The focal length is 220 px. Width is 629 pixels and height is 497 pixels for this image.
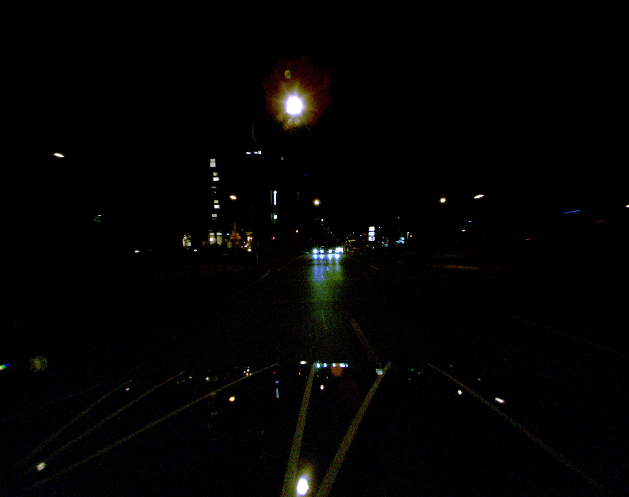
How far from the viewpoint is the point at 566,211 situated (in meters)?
6.44

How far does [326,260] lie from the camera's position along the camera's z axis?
23446mm

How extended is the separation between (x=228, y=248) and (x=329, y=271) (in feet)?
106

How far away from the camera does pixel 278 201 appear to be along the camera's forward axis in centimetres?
5205

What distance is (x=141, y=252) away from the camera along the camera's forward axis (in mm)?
35320

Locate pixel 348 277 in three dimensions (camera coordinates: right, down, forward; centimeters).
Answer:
(169, 140, 1150)

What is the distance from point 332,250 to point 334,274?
35.0 metres

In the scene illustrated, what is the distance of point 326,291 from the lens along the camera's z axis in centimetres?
819

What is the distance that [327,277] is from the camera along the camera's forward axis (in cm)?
1190

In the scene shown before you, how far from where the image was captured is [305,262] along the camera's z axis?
866 inches

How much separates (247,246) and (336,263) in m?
26.5

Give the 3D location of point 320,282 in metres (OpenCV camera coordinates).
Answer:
(0.25, 1.50, 10.68)

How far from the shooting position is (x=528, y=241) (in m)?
37.7

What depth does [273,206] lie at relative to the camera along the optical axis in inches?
1847

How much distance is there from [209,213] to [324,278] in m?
42.1

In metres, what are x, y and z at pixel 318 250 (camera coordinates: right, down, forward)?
(0.75, -0.07, 49.95)

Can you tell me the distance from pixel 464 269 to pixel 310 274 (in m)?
9.03
